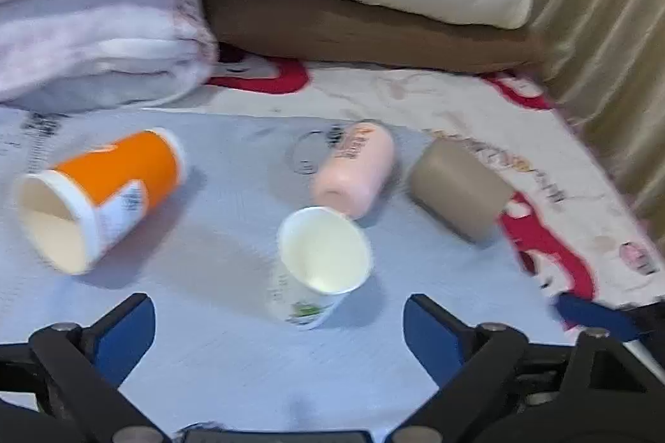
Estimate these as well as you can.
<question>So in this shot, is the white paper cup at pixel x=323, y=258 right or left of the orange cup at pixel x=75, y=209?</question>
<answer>right</answer>
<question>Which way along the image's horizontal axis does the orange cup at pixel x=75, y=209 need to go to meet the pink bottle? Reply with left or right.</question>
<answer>right</answer>
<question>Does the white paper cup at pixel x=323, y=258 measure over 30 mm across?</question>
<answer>Yep.</answer>
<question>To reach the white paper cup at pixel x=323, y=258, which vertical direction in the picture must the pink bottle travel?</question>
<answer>down</answer>
